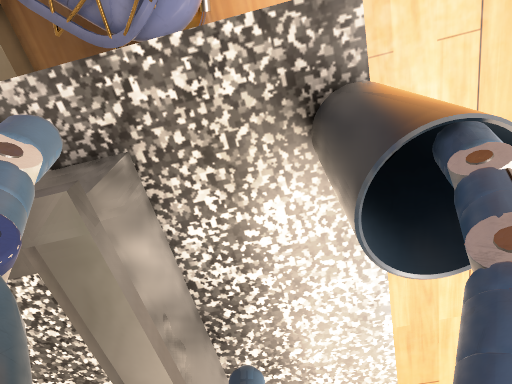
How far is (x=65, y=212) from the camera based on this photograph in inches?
5.25

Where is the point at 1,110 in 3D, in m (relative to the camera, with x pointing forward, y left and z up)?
(0.210, 0.159, 0.051)

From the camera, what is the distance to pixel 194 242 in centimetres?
25.6

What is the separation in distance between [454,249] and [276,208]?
122mm

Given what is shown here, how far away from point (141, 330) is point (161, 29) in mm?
765

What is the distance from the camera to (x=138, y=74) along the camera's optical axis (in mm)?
202

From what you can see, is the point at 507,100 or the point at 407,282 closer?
the point at 507,100

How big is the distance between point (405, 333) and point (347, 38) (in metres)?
1.700

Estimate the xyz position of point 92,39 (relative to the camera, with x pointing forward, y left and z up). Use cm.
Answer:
(76.4, 37.0, 34.5)

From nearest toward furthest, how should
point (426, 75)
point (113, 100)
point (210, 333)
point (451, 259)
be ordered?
1. point (451, 259)
2. point (113, 100)
3. point (210, 333)
4. point (426, 75)

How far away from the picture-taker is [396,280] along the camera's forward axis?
1435 mm

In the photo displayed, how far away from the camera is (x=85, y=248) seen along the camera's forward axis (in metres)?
0.141

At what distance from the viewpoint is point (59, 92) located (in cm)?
20.6

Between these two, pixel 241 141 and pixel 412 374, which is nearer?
pixel 241 141

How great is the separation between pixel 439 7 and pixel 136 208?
1121 millimetres

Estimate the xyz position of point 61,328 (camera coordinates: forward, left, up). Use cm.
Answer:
(29.5, 17.0, -11.9)

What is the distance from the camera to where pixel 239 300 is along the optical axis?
0.926 ft

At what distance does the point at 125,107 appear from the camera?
21.0 cm

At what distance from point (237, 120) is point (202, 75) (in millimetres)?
34

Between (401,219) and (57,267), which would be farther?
(401,219)

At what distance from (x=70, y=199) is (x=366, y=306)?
9.69 inches

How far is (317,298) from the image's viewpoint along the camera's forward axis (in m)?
0.282

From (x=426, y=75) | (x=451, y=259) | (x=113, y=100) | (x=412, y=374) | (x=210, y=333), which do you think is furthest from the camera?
(x=412, y=374)
